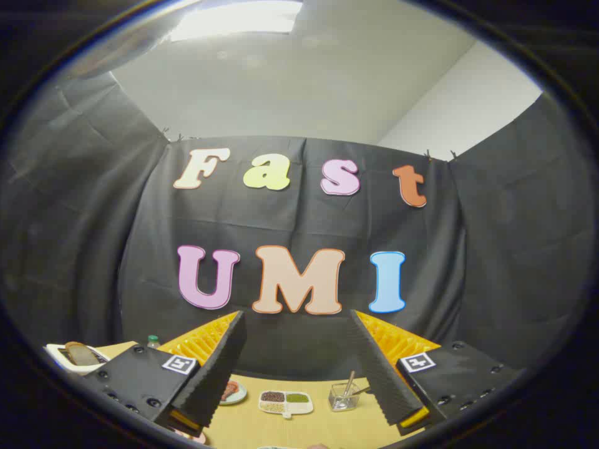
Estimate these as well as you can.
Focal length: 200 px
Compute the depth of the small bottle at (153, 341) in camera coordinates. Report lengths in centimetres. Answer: 37.9 centimetres.
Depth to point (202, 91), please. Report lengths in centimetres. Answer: 131.6 centimetres.
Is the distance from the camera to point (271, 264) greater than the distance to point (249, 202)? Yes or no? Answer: No.
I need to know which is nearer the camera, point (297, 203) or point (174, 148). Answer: Point (297, 203).
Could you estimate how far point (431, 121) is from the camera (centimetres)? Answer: 118.1 centimetres.
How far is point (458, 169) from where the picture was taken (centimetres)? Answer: 84.3 centimetres.
